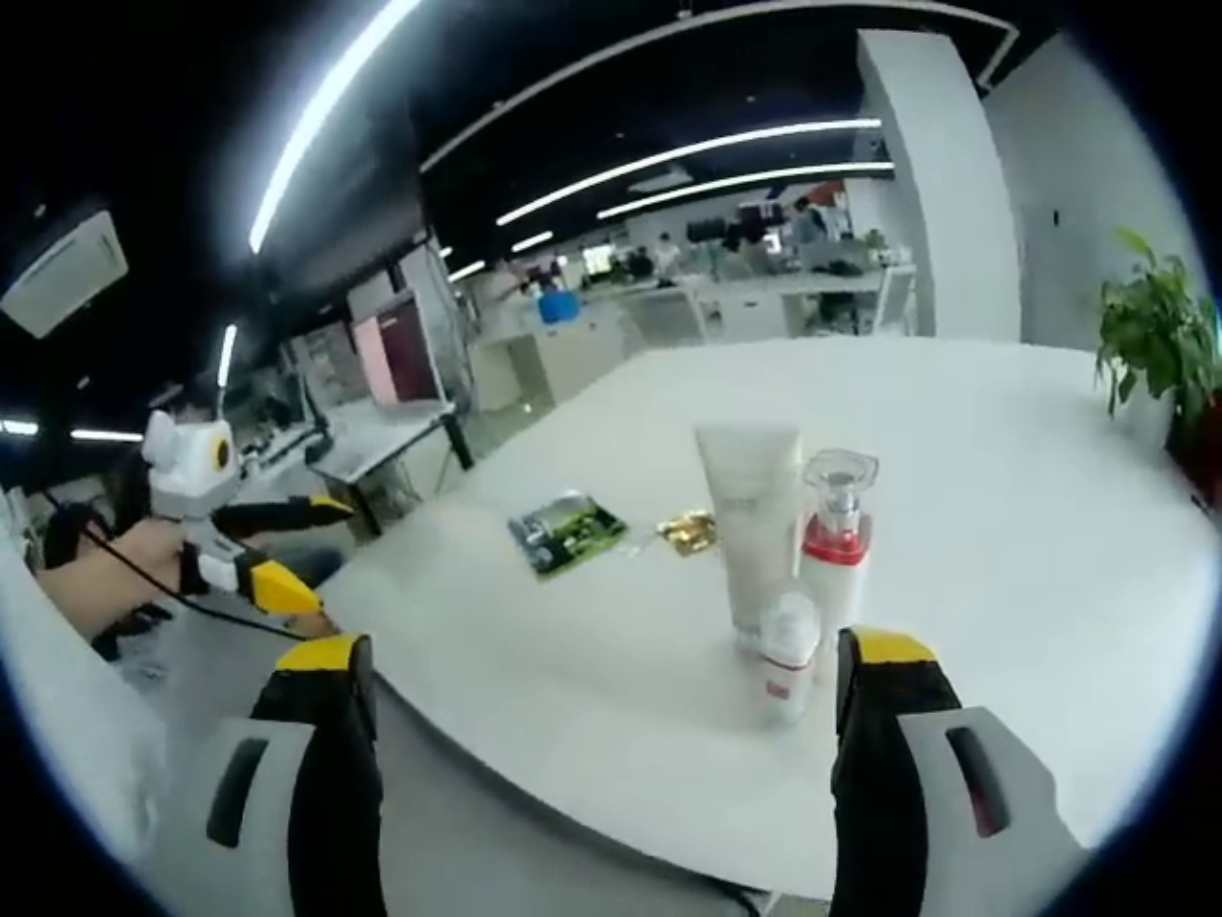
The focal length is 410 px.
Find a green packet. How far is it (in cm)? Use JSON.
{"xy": [569, 530], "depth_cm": 50.1}
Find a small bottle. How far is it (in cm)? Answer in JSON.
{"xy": [837, 530], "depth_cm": 18.5}
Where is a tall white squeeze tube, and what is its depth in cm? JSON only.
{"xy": [753, 459], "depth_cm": 20.7}
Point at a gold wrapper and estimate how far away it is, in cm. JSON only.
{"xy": [690, 533], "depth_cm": 43.4}
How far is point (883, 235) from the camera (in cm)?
349.8
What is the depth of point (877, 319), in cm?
139.3
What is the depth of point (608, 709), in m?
0.27
